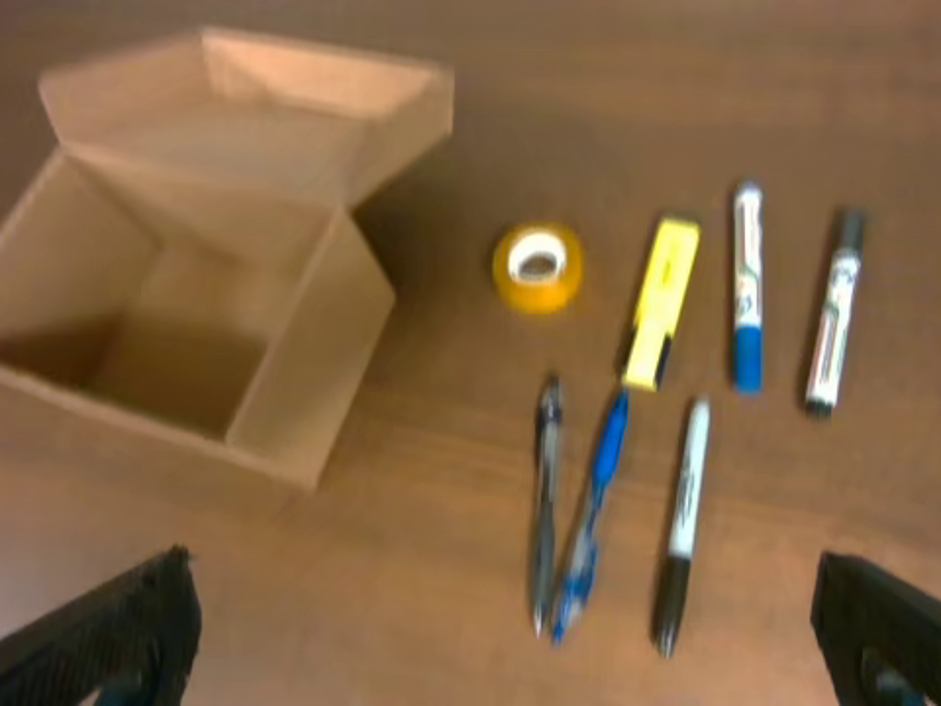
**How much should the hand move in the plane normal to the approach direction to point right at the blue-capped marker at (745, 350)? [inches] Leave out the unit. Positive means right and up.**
(5, -3)

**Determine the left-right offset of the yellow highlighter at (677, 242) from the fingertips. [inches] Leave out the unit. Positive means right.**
4

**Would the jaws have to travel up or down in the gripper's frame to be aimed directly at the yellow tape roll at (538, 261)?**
down

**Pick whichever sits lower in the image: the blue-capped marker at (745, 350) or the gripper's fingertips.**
the gripper's fingertips

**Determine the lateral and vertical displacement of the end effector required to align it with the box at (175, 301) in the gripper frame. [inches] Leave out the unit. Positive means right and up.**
(-9, -3)

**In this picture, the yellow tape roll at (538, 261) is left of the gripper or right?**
right

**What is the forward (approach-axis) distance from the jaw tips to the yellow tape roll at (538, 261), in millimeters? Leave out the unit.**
332

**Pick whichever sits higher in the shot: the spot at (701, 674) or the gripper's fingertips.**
the gripper's fingertips

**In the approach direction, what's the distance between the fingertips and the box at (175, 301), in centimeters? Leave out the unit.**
34

